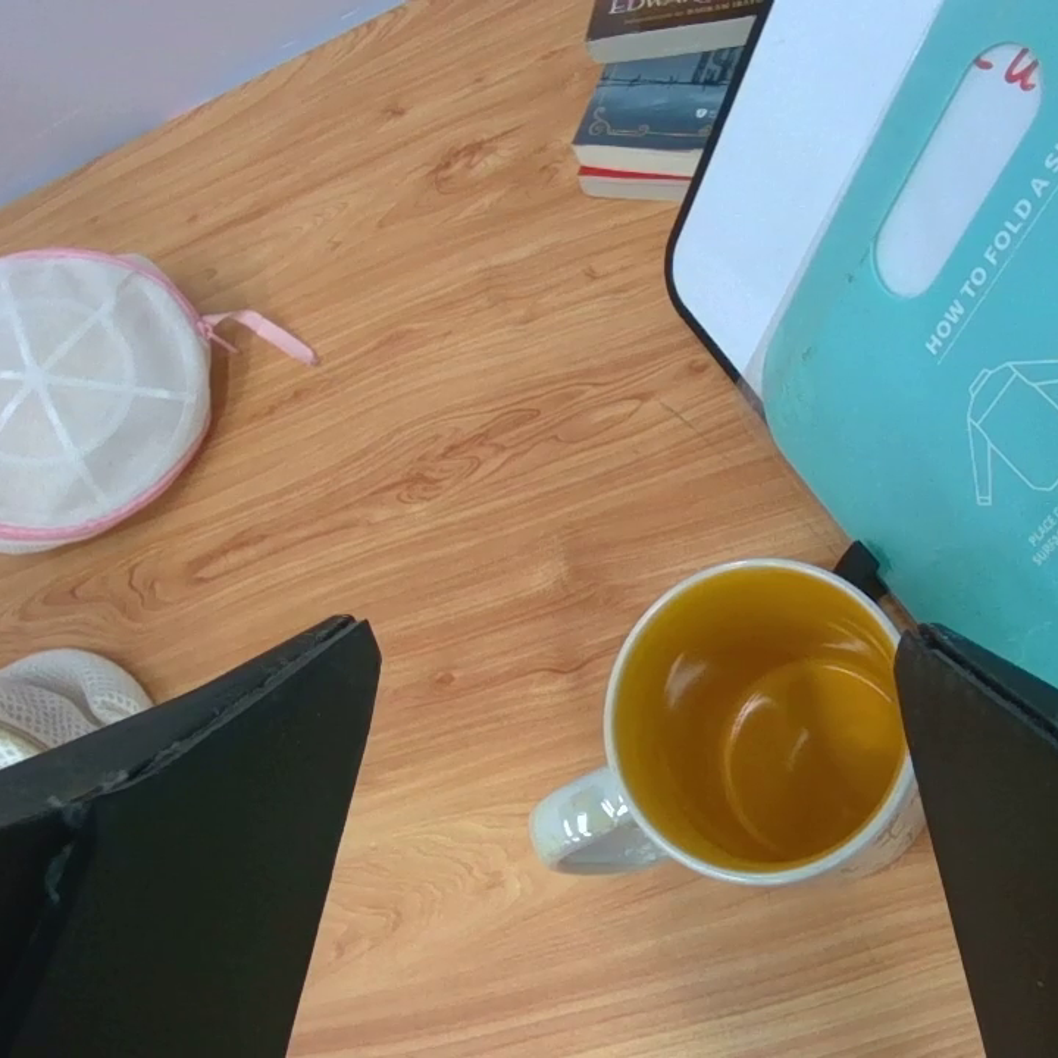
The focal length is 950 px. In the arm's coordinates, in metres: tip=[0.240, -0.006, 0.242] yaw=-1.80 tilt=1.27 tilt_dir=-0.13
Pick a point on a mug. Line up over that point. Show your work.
Mug: at (763, 723)
Spot straight below the gripper: (828, 781)
Gap right in the picture ≈ -0.023 m
Gap up in the picture ≈ 0.022 m
Picture right, in the arm's axes = (cos(yaw), sin(yaw)) = (cos(-1.80), sin(-1.80)) = (-0.227, -0.974)
Picture up, in the arm's axes = (-sin(yaw), cos(yaw)) = (0.974, -0.227)
Move = gap right × picture right + gap up × picture up = -0.023 × (-0.227, -0.974) + 0.022 × (0.974, -0.227) = (0.027, 0.017) m
New position = tip + move = (0.240, -0.006) + (0.027, 0.017) = (0.267, 0.011) m
Length of the move = √(0.027² + 0.017²) = 0.032 m
Lined up to begin with (within 0.02 m)? 0.032 ≥ 0.02, so no
